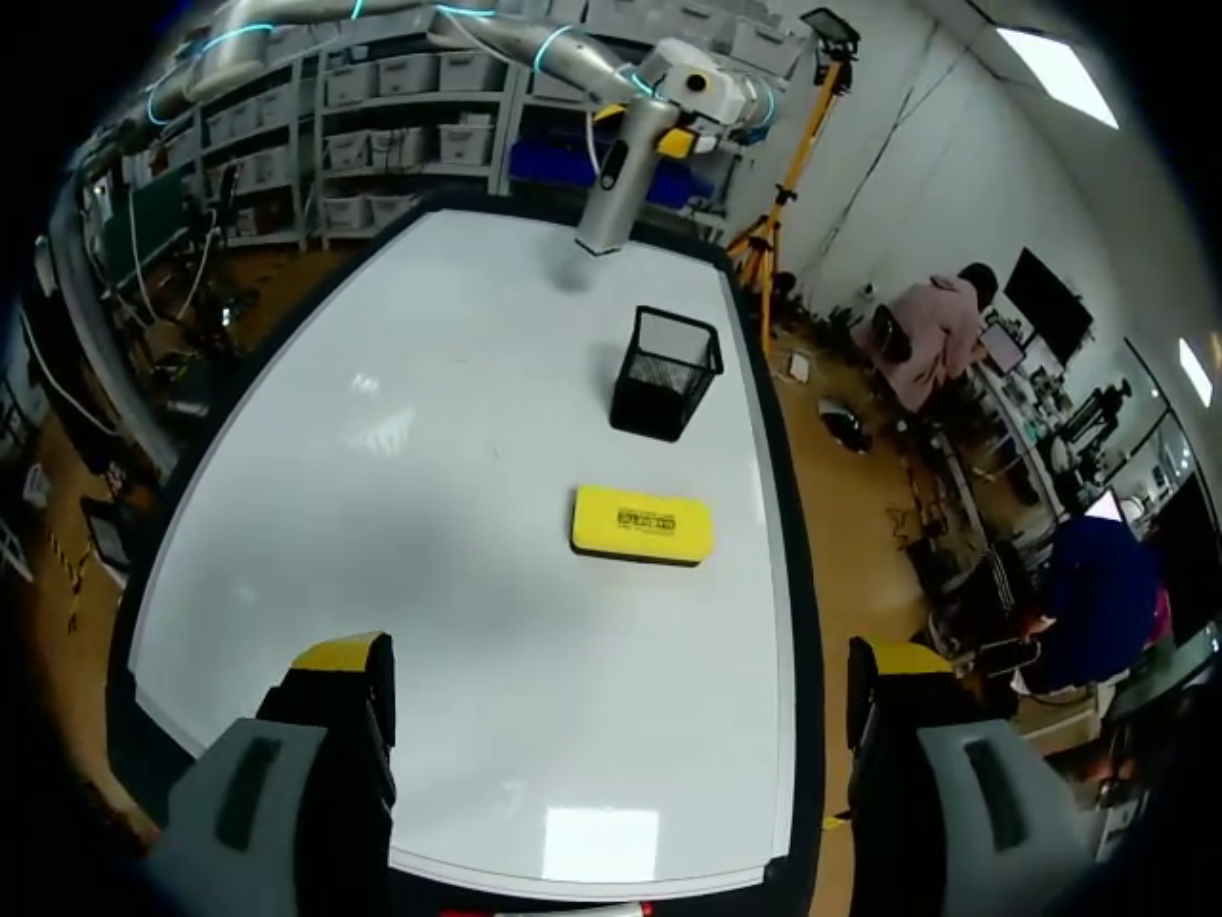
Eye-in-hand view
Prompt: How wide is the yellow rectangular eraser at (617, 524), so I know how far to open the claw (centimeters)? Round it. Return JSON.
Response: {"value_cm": 5}

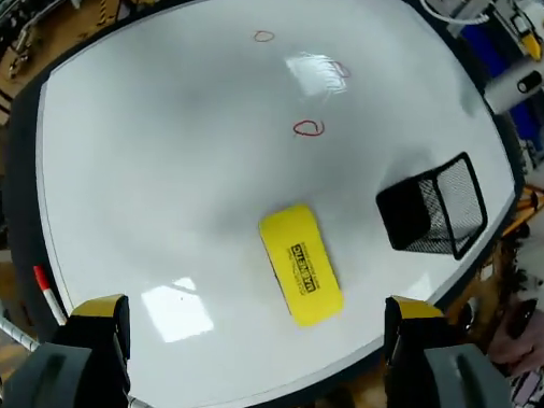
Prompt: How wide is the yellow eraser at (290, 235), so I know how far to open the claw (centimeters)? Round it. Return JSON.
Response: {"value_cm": 5}

